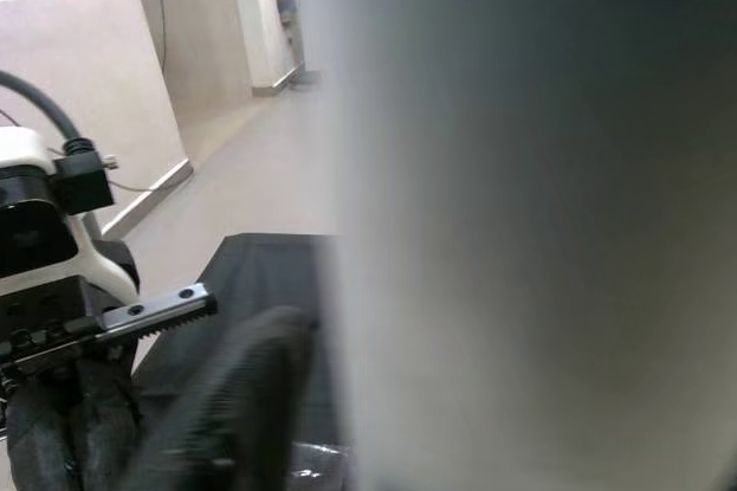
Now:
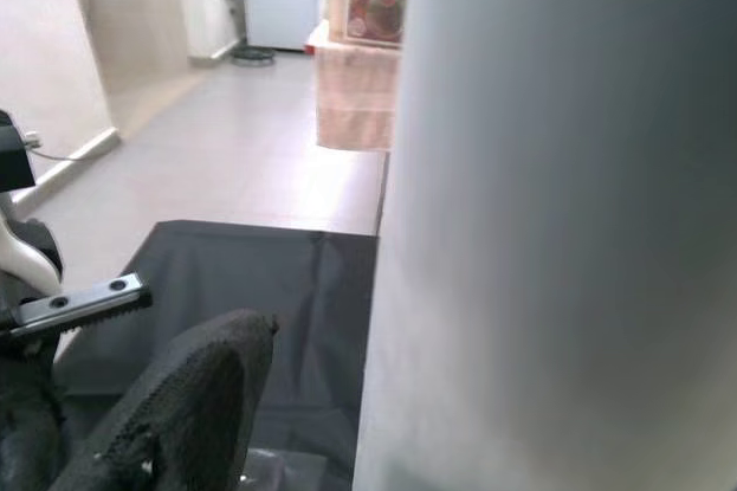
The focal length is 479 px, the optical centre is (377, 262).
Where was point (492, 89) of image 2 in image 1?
out of view
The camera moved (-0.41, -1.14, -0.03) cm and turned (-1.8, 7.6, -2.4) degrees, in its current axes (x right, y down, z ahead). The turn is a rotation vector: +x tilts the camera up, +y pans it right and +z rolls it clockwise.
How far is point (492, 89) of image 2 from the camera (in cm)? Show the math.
In image 1: out of view, so can't triangulate
Estimated depth ≈ 3.4 cm
